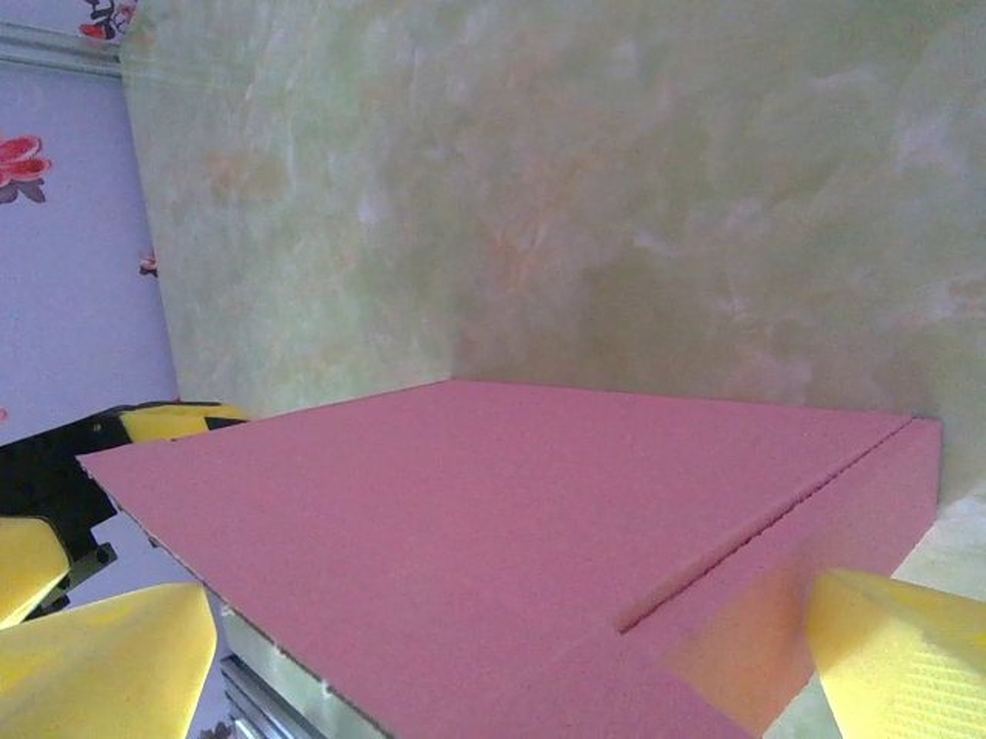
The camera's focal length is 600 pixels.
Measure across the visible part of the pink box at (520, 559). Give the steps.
True size ~ 14.9 cm
Endpoints: (181, 559), (900, 559)
Size in pixels = 900 - 181 = 719 px
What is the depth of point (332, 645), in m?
0.076
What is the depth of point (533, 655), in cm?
7.2
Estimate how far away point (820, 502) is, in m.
0.108
